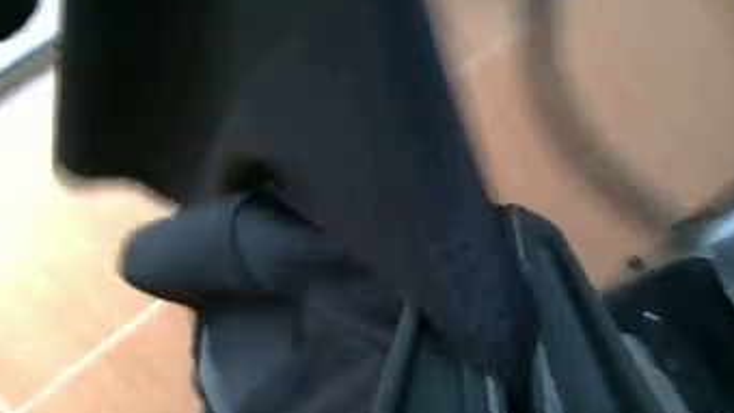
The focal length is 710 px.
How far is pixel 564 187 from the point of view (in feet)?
4.420

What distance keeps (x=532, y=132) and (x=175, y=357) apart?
0.748 m

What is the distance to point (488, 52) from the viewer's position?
130.9 centimetres

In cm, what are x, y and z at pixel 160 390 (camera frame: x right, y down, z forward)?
(-32.5, 29.3, 113.6)

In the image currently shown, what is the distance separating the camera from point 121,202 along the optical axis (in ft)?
3.685

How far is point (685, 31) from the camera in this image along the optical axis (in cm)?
143.0

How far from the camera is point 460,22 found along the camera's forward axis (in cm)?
129.1

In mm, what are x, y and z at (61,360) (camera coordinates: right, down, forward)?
(-460, 235, 1103)

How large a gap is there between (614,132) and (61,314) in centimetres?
103.9

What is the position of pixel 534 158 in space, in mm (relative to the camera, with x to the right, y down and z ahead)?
(320, -91, 1330)

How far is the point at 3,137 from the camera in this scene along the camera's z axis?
109.2 centimetres

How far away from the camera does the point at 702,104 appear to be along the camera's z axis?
143.9 centimetres

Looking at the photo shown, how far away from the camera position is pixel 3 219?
1.089 m

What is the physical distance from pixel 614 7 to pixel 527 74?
24.1cm

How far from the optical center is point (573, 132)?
4.445 feet

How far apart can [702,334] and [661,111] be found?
1087 millimetres
